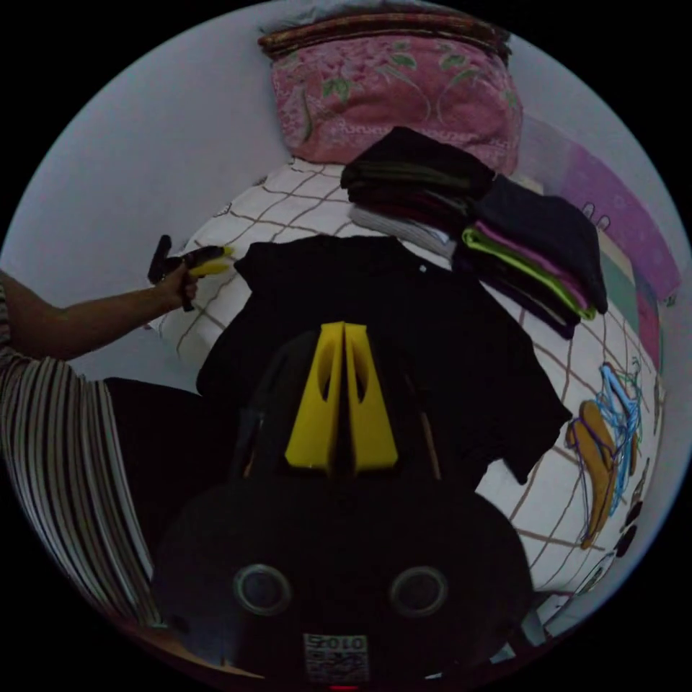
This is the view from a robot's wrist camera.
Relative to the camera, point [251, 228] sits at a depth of 82 cm.
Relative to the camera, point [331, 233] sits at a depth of 72 cm.
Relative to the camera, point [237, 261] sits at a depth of 73 cm.
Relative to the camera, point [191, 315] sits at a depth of 69 cm.
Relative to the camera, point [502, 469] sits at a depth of 37 cm.
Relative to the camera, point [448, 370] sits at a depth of 48 cm.
